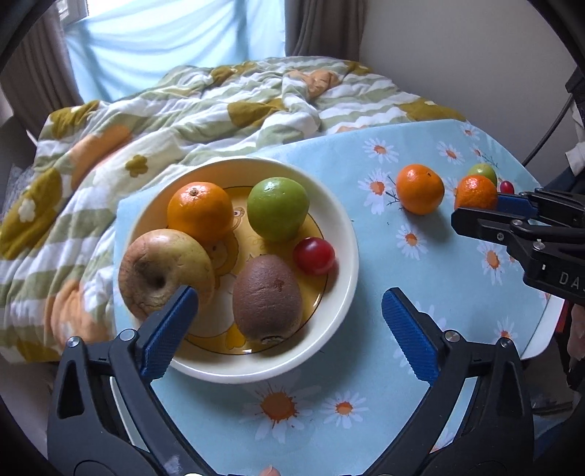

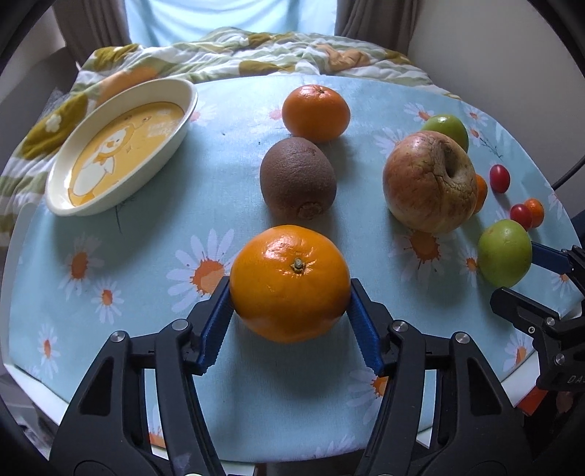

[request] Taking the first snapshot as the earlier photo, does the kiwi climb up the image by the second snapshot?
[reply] yes
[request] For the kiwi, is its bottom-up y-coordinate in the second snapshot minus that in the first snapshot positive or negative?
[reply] positive
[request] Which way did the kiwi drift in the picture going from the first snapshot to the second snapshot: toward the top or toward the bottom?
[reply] toward the top
